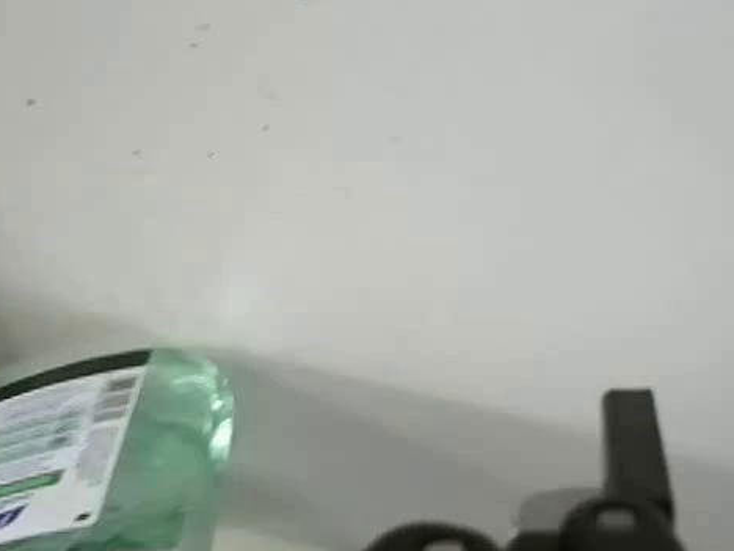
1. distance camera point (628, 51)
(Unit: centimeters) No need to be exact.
I'd estimate 31 centimeters.
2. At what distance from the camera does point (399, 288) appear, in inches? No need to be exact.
It's 13 inches away.
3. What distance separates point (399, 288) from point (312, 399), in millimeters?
roughly 45 millimeters
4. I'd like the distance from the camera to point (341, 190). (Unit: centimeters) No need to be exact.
Point (341, 190) sits about 33 centimeters away.
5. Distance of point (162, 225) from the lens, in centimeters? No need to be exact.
Maybe 33 centimeters.
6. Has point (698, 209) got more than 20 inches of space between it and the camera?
no
